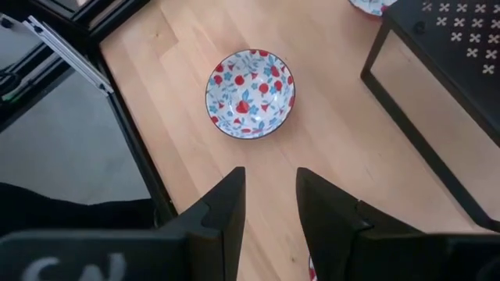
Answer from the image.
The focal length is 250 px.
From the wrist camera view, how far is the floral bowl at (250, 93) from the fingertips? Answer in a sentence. The distance from the fingertips to the floral bowl is 28.2 centimetres.
